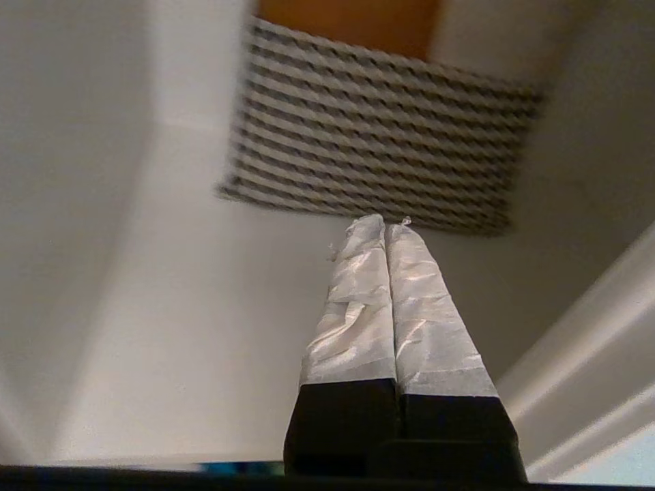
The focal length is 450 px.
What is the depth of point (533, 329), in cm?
57.7
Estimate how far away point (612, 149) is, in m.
0.848
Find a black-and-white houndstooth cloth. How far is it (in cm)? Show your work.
Position in the image: (376, 131)
Edge pixels: (240, 107), (515, 174)
Size in pixels = √((515 − 240)² + (174 − 107)²) = 283 px
Real size ≈ 44.3 cm
Depth = focal length × real size ÷ size in pixels = 450 × 44.3 ÷ 283 = 70.4 cm
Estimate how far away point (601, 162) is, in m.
0.861
